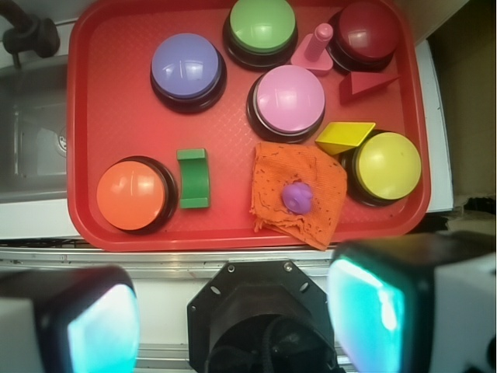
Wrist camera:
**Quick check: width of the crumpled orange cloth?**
The breadth of the crumpled orange cloth is about 100 mm.

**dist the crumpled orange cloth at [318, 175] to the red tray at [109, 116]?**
Straight-line distance, the crumpled orange cloth to the red tray: 244 mm.

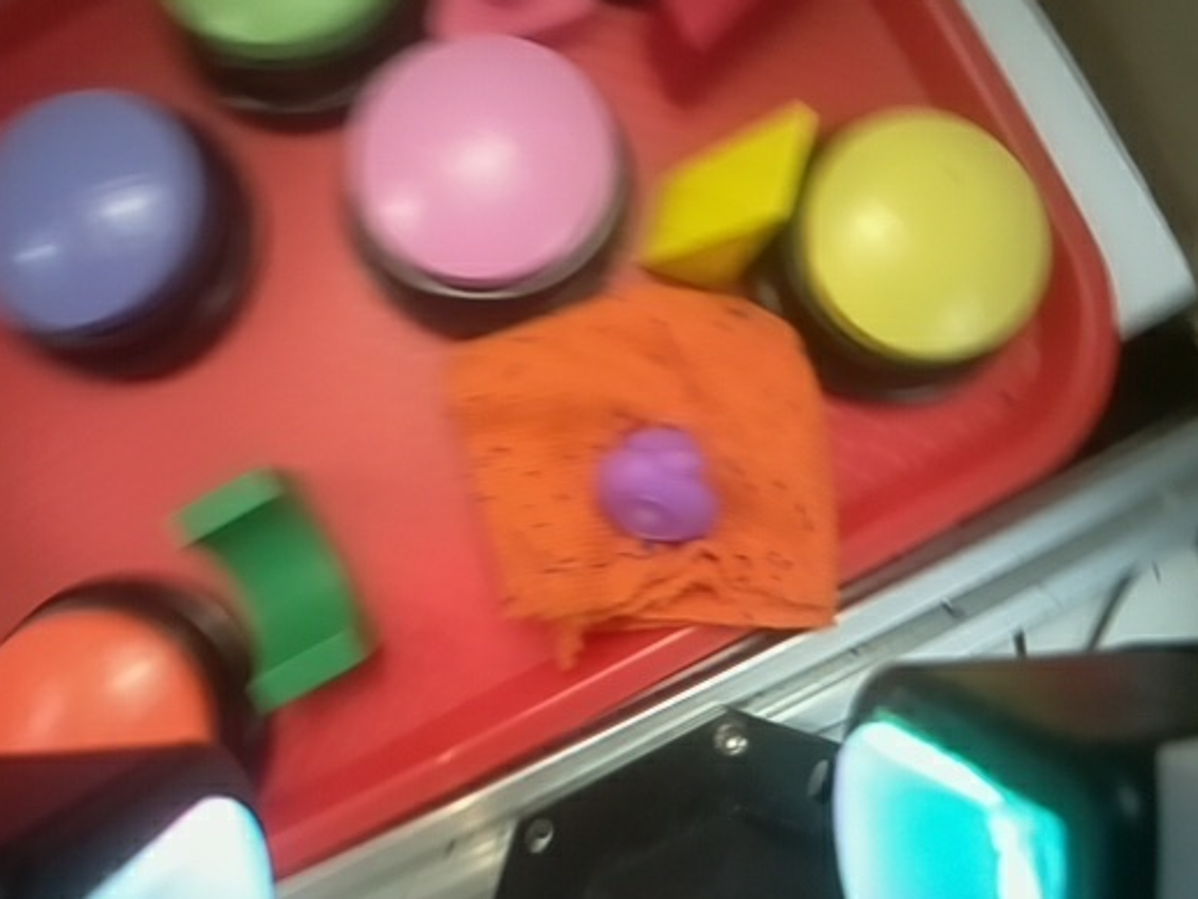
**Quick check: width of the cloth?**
The breadth of the cloth is about 98 mm.

